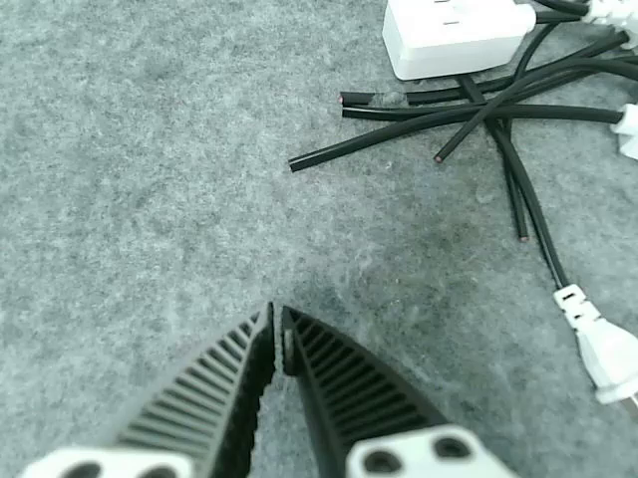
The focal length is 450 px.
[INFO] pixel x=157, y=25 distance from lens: 19 centimetres.
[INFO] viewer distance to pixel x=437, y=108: 18 centimetres.
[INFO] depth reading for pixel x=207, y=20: 19 centimetres.
